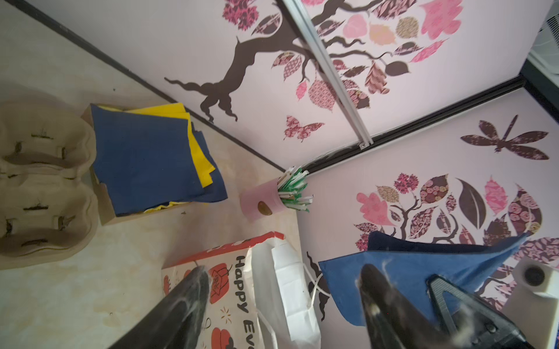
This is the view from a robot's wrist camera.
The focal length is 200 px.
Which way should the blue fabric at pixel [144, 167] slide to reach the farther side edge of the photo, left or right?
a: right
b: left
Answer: a
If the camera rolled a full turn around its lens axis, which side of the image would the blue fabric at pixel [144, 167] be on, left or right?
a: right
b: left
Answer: b
